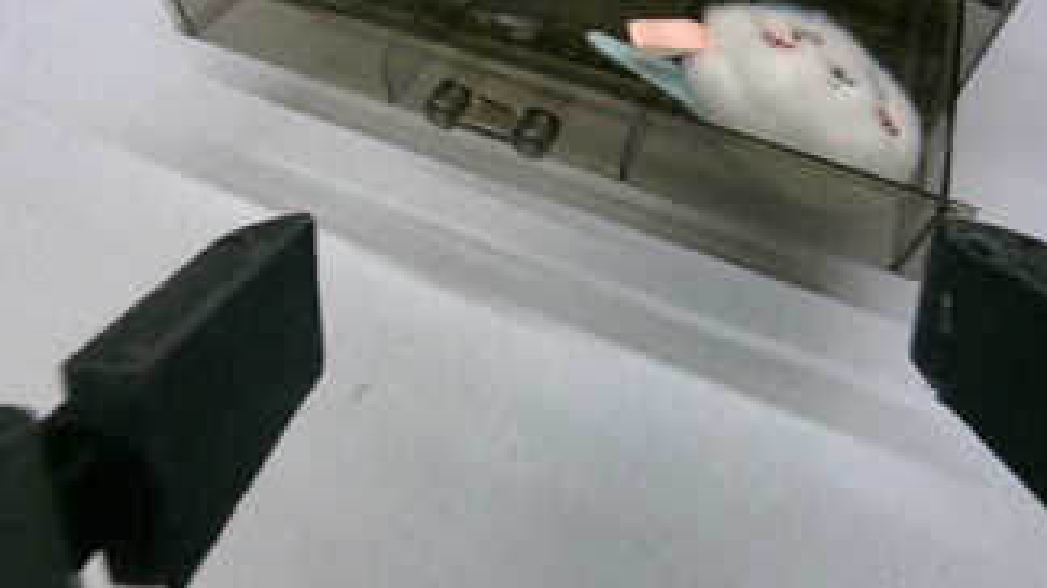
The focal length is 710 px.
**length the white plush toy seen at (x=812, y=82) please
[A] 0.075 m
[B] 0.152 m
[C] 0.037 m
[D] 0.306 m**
A

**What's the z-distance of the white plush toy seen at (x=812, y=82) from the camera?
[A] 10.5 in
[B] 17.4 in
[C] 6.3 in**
C

